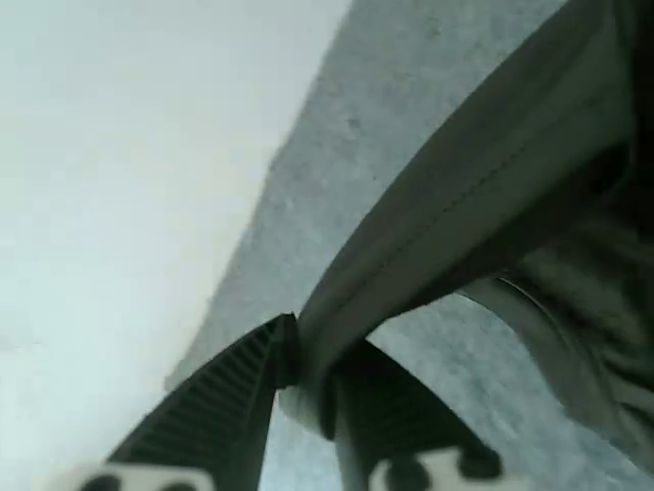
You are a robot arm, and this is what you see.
Input: am i right that the spot at (340, 45) is further from camera than the spot at (382, 131)
[A] Yes
[B] No
Output: A
Input: am i right that the spot at (563, 470) is further from camera than the spot at (5, 421)
[A] Yes
[B] No
Output: B
Input: am i right that the spot at (202, 408) is further from camera than the spot at (285, 74)
[A] No
[B] Yes
Output: A
Input: What is the distance between the camera and the spot at (178, 257)?
[A] 122.1 centimetres
[B] 48.5 centimetres
[C] 77.0 centimetres
[D] 30.5 centimetres
Output: B
Input: Kindly provide the distance between the spot at (5, 421) and the spot at (382, 131).
[A] 29.7 centimetres
[B] 9.5 centimetres
[C] 52.6 centimetres
[D] 16.8 centimetres
Output: C
